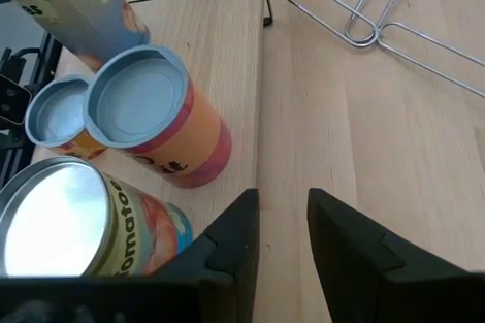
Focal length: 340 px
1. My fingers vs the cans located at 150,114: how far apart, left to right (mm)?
It's 69 mm to the left.
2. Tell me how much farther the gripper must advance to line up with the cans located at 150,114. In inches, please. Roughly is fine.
3 in from the fingertips.
